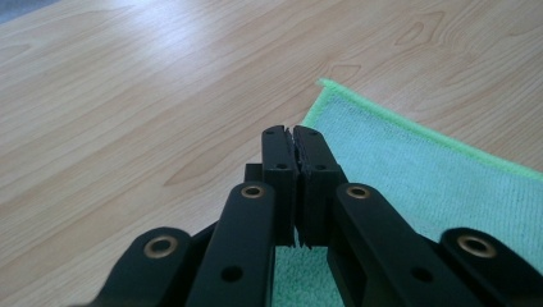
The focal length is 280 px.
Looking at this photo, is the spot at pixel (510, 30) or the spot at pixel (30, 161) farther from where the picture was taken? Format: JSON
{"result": "spot at pixel (510, 30)"}
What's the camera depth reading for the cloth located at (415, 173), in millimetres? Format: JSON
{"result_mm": 164}
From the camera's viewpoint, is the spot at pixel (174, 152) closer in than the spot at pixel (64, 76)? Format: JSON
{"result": true}
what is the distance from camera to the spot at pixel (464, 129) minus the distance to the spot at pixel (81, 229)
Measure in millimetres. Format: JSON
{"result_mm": 27}
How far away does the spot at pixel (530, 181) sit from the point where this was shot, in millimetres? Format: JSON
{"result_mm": 160}
